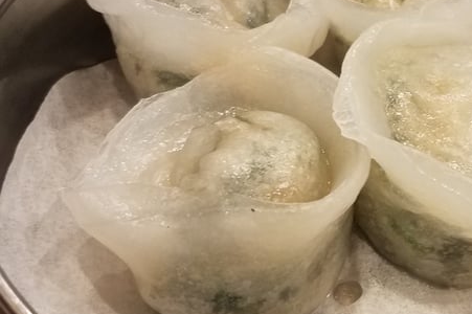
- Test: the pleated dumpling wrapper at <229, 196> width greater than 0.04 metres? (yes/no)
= Yes.
